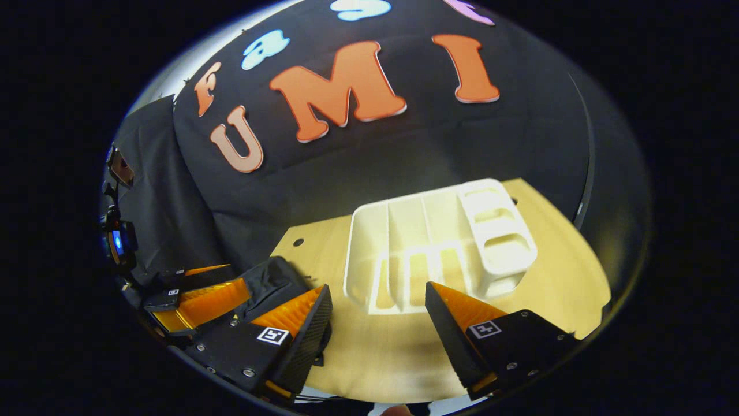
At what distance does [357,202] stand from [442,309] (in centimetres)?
57.6

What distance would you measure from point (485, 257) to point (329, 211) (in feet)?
1.893

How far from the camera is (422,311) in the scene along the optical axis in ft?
1.091

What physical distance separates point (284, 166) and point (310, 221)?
0.928 ft

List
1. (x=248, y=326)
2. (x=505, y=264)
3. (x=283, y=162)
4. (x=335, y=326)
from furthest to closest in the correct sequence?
(x=283, y=162)
(x=335, y=326)
(x=505, y=264)
(x=248, y=326)

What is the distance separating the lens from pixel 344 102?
40.3 centimetres

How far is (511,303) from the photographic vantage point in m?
0.241

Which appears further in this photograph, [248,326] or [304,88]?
[304,88]

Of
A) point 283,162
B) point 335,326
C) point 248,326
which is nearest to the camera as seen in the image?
point 248,326

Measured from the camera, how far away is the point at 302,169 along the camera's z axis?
57.9 centimetres

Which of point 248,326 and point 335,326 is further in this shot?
point 335,326

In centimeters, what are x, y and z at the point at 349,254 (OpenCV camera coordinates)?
(-4.1, 9.2, 36.3)

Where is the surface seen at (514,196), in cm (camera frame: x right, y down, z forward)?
(47.7, -6.3, 48.0)

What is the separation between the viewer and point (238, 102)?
0.399m

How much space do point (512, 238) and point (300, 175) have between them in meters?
0.628

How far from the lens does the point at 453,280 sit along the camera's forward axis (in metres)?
0.365

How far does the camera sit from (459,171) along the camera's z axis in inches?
20.14

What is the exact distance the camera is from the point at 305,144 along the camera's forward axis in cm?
51.1

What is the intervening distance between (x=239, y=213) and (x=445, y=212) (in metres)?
0.892

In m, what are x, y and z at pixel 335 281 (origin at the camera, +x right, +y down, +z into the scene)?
(-0.101, 0.221, 0.502)

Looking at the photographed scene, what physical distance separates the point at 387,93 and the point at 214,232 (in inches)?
37.26

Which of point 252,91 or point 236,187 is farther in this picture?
point 236,187

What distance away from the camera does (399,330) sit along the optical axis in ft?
1.014
